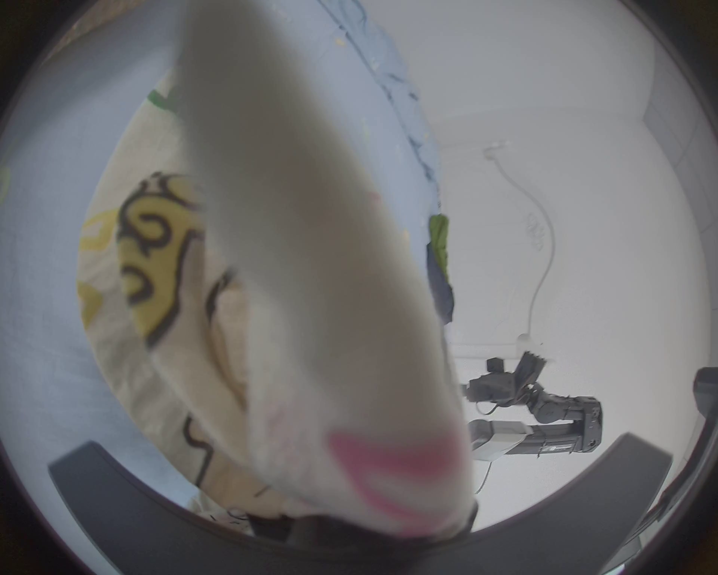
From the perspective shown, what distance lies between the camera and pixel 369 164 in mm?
278

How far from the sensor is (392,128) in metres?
0.435

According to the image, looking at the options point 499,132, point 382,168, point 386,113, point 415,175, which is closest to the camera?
point 382,168

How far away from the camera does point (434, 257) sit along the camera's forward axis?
68.0cm

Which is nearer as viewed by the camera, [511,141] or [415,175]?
[415,175]

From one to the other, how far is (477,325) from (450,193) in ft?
2.766

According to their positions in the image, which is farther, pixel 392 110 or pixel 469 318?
pixel 469 318

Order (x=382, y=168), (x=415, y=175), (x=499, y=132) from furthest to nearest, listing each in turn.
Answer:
(x=499, y=132), (x=415, y=175), (x=382, y=168)

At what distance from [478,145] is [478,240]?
2.492ft

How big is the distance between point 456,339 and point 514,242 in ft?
2.072

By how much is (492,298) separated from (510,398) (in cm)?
79.4

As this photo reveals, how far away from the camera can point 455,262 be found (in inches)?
41.23

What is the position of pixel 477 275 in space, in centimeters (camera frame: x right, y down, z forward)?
(65.5, -6.7, 97.0)

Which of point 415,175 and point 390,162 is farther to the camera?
point 415,175

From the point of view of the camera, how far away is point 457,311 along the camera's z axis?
3.287ft

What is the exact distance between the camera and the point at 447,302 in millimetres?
639

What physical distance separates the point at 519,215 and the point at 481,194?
264 mm

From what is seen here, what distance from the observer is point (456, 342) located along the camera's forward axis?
972mm

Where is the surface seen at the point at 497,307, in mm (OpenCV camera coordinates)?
(729, 107, 887)

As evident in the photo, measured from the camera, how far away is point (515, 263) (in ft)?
2.837

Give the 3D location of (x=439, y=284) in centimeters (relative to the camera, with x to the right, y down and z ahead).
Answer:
(27.0, -1.1, 61.9)

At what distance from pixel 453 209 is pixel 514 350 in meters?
0.883

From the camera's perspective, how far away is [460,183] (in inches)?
43.11
